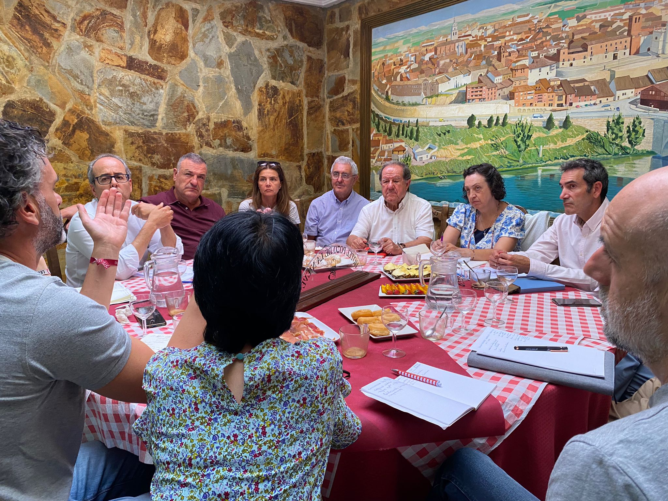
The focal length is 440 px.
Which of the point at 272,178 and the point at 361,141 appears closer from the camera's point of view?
the point at 272,178

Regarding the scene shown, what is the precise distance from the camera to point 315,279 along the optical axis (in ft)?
7.68

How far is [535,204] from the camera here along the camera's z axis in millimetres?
3570

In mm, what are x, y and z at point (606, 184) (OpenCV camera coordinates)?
(1587, -387, 2562)

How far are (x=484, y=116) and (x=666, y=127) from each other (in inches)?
52.7

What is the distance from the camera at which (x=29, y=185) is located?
1037 mm

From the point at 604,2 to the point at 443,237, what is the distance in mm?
1923

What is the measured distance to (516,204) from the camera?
3.70 meters

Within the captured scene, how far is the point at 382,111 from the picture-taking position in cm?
463

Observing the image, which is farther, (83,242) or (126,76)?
(126,76)

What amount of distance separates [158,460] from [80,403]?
0.98ft

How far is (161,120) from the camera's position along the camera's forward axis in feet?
13.7

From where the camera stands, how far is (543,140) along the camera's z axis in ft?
11.4

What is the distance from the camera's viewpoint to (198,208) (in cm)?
354

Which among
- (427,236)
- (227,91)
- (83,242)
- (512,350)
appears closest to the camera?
(512,350)

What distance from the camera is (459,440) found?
110 cm

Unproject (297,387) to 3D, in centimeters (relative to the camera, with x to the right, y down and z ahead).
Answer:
(-7, 26, 84)

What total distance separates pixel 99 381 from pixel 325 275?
1.55m

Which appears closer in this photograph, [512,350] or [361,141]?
[512,350]

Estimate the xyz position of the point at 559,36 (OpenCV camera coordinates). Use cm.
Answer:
(168, -159, 327)

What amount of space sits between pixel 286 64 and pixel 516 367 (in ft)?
14.5

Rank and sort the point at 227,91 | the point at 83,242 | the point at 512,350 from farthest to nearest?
the point at 227,91
the point at 83,242
the point at 512,350

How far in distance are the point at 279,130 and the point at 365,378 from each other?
13.4 feet
